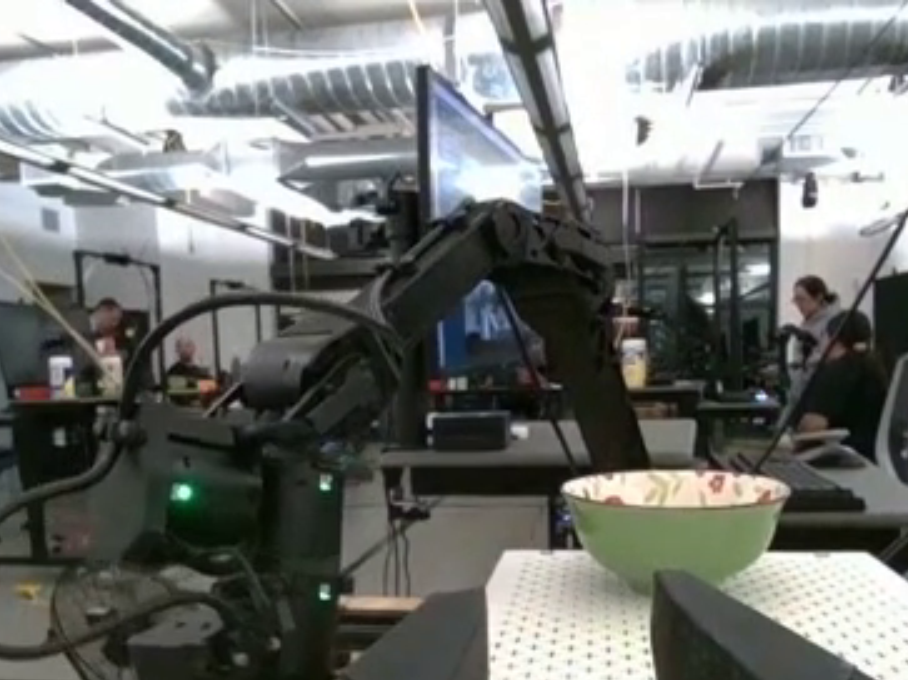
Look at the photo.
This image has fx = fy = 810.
Estimate the straight-line distance from the gripper tips to the bowl located at x=661, y=521. Report lengths in cm.
=> 29.2 centimetres
